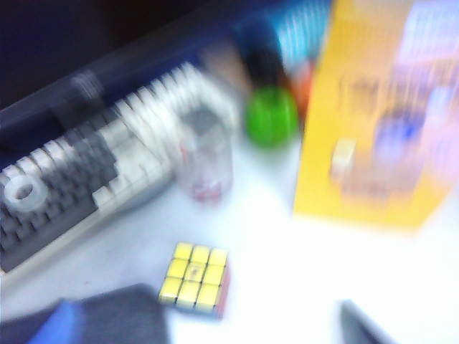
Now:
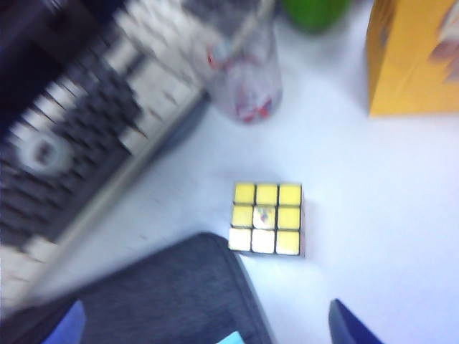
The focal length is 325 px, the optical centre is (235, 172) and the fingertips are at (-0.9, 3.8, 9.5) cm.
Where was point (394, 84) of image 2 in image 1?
[307, 192]
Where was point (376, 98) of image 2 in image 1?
[296, 201]
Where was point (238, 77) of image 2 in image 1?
[199, 164]
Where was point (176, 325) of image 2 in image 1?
out of view
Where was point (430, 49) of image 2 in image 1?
[327, 169]
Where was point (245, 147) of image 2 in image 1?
[194, 220]
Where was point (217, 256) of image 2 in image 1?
[147, 307]
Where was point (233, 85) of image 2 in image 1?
[194, 169]
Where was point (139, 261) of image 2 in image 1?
[78, 301]
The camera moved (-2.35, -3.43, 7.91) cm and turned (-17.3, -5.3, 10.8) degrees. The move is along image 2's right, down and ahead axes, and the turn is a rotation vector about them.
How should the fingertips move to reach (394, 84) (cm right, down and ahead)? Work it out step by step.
Same point in image 1: (307, 192)
Lens distortion: small
With the camera's turn undone = (307, 192) rotated by (17.3, 5.3, -10.8) degrees = (335, 74)
Disparity in x = 335 - 394 = -59 px
Pixels from centre = 335 - 235 = 100 px
Depth = (focal length * move right - pixels from centre * move ahead) / disparity = (325 * (-2.35) - 100 * 7.91) / (-59) = (-763.75 - 791) / (-59) = -1554.75 / (-59) = 26.4 cm
Right of the camera = (x - centre x) * depth / focal length = (394 - 235) * 26.4 / 325 = 12.9 cm
Down from the camera = (y - centre y) * depth / focal length = (84 - 172) * 26.4 / 325 = -7.1 cm
From the fingertips = (right, down, depth) - fingertips = (12.9, -7.1, 26.4) - (-0.9, 3.8, 9.5) = (13.8, -10.9, 16.9) cm
Is that point where the fingertips would close? no
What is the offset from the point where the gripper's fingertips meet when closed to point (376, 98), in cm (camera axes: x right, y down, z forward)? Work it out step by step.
Same point in image 1: (296, 201)
Lens distortion: small
With the camera's turn undone = (296, 201) rotated by (17.3, 5.3, -10.8) degrees = (325, 86)
Disparity in x = 325 - 376 = -51 px
Pixels from centre = 325 - 235 = 90 px
Depth = (focal length * move right - pixels from centre * move ahead) / disparity = (325 * (-2.35) - 90 * 7.91) / (-51) = (-763.75 - 711.9) / (-51) = -1475.65 / (-51) = 28.9 cm
Right of the camera = (x - centre x) * depth / focal length = (376 - 235) * 28.9 / 325 = 12.5 cm
Down from the camera = (y - centre y) * depth / focal length = (98 - 172) * 28.9 / 325 = -6.6 cm
From the fingertips = (right, down, depth) - fingertips = (12.5, -6.6, 28.9) - (-0.9, 3.8, 9.5) = (13.4, -10.4, 19.4) cm
Is that point where the fingertips would close? no
